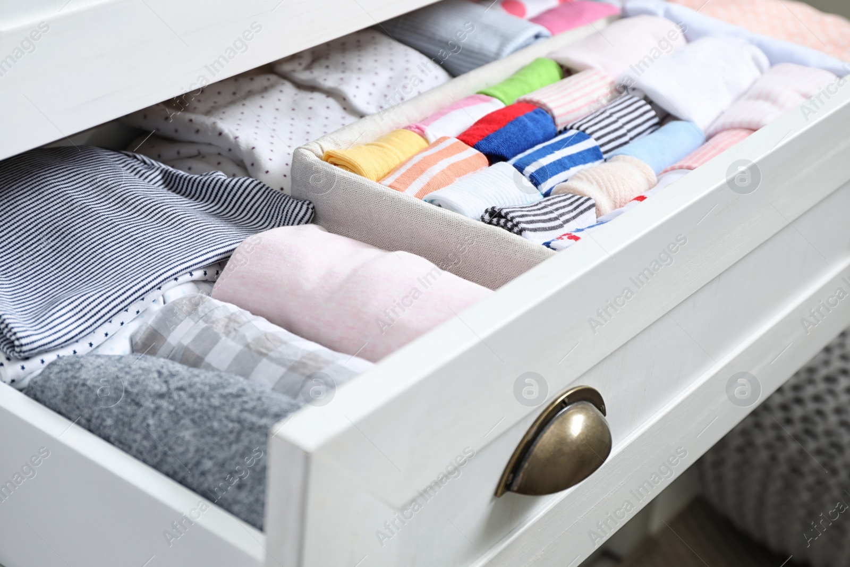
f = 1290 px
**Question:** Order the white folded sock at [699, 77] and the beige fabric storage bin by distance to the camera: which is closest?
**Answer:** the beige fabric storage bin

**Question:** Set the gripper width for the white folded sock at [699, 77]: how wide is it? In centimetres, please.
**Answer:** about 6.6 centimeters

